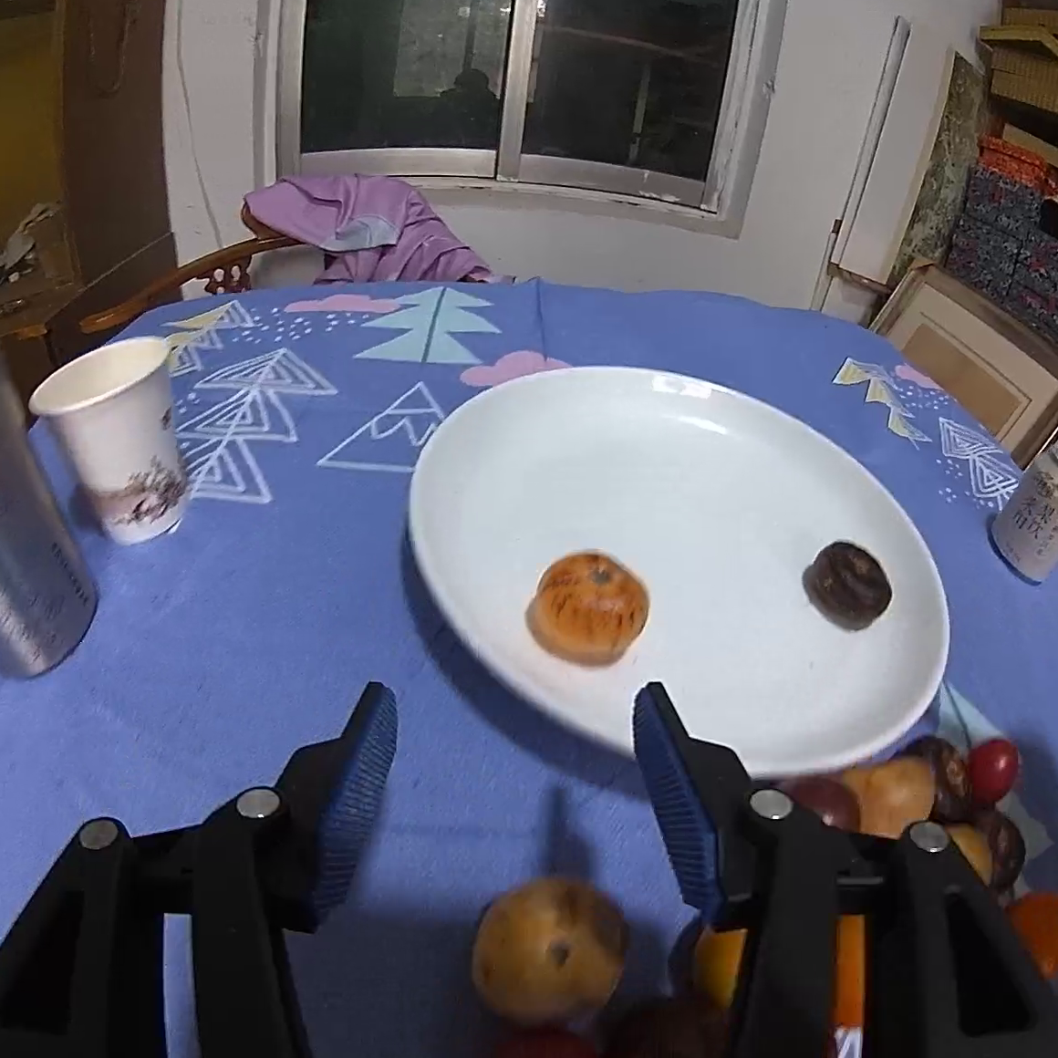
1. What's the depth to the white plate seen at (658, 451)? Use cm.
Close to 30.9 centimeters.
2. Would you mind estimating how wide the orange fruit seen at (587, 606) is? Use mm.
About 40 millimeters.
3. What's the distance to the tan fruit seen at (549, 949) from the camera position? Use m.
Roughly 0.118 meters from the viewpoint.
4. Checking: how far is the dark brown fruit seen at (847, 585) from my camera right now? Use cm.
Roughly 22.0 centimeters from the viewpoint.
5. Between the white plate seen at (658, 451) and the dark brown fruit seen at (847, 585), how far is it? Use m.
They're about 0.133 meters apart.
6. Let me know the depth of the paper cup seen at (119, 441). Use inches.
Maybe 7.7 inches.
